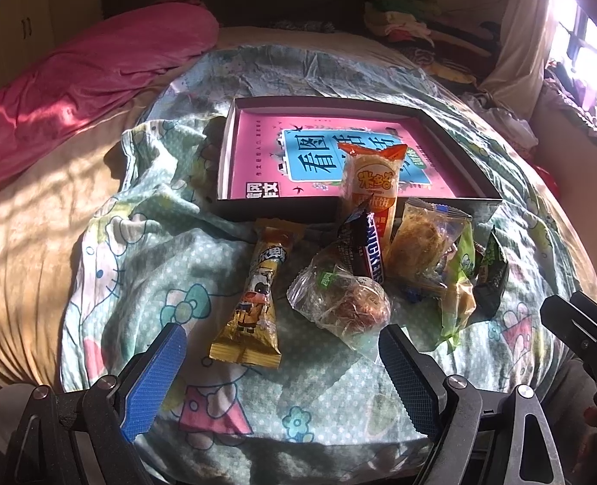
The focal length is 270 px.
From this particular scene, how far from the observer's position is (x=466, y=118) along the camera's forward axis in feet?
1.583

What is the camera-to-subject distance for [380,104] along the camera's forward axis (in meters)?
0.365

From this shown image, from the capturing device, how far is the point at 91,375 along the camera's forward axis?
13.8 centimetres

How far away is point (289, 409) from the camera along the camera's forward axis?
0.483 feet

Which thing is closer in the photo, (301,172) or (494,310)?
(494,310)

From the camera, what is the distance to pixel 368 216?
162 mm

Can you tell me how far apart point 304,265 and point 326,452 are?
0.139m

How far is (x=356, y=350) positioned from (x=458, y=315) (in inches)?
3.47

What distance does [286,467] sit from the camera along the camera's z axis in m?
0.130

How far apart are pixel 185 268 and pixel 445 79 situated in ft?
6.038

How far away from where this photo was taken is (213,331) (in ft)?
0.549

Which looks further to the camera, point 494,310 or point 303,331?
point 494,310

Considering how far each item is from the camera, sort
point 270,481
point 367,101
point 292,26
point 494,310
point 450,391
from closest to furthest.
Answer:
point 450,391
point 270,481
point 494,310
point 367,101
point 292,26

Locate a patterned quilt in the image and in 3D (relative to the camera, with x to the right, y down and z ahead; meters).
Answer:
(160, 269), at (-0.098, 0.019, 0.171)

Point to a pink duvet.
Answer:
(74, 79)

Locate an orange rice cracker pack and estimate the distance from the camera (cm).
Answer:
[370, 187], 18.0 cm

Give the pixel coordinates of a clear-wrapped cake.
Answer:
(346, 301)

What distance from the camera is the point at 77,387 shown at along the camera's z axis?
12.9 centimetres

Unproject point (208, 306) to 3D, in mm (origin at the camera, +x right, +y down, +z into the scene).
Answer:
(-64, 46, 178)

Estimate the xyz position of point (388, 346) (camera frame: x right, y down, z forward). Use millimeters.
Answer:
(39, 44, 103)

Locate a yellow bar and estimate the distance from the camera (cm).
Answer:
(254, 303), 14.9 cm

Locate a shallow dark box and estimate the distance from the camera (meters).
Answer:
(282, 211), 0.212 meters

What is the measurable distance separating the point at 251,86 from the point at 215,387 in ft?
1.553
